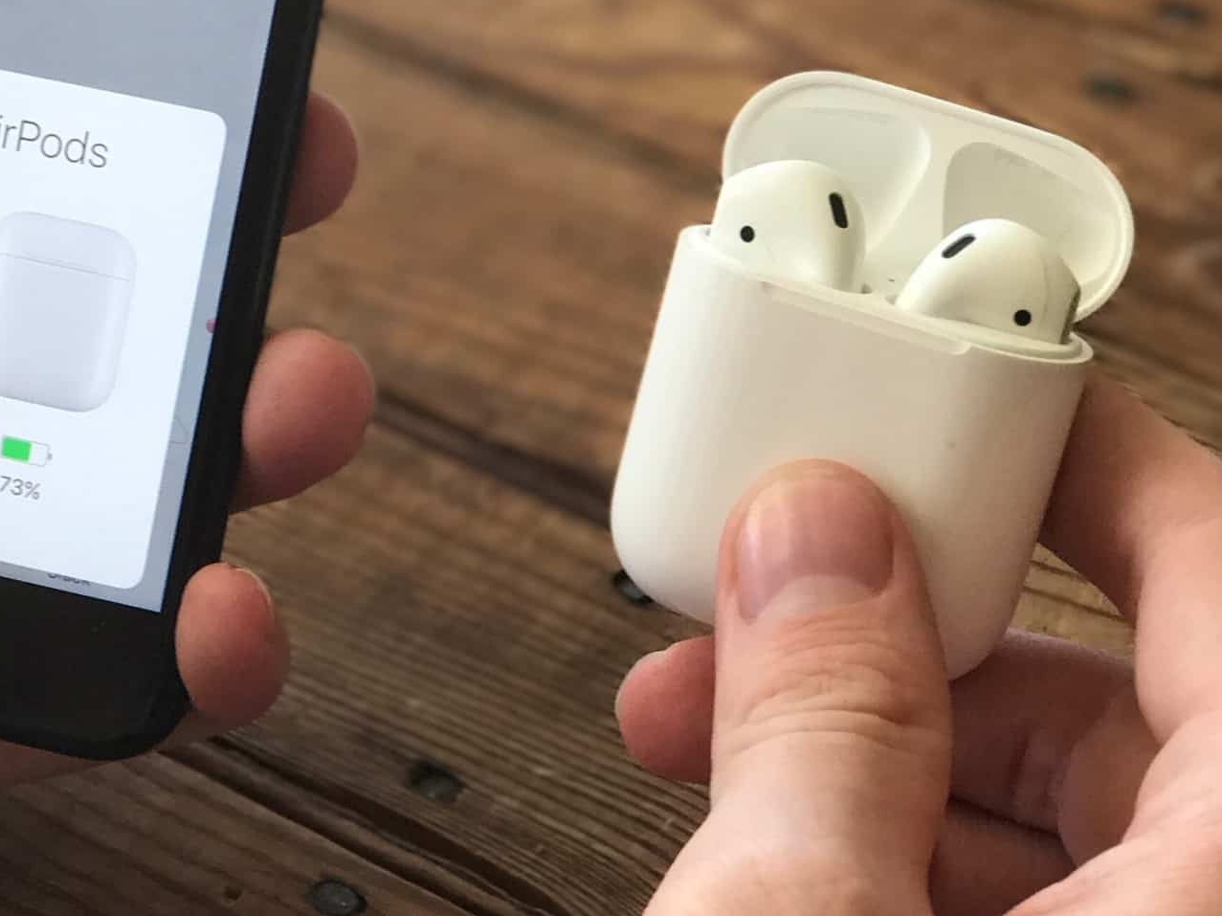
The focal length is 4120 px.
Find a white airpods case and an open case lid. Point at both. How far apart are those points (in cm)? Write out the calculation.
White airpods case: pixel (872, 350), depth ≈ 37.6 cm
Open case lid: pixel (938, 172), depth ≈ 39.2 cm
Gap in the image plane ≈ 1.9 cm
Depth gap = 39.2 - 37.6 = 1.6 cm
Distance = sqrt(gap in the image plane^2 + depth gap^2) = sqrt(1.9^2 + 1.6^2) = 2.5 cm
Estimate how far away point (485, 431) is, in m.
0.474
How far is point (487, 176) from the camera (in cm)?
51.1
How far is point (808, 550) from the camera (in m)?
0.373
